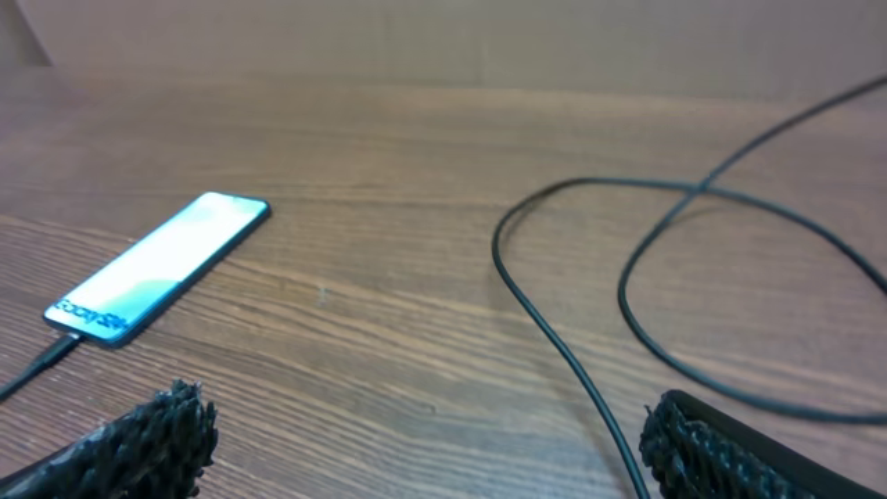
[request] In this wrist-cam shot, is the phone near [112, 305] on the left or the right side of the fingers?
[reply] Left
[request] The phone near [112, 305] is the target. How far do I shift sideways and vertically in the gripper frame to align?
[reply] Left: 22.4 centimetres and down: 9.1 centimetres
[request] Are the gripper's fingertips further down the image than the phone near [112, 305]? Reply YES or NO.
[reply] YES
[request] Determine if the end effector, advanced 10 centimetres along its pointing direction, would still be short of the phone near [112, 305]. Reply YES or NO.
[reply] YES
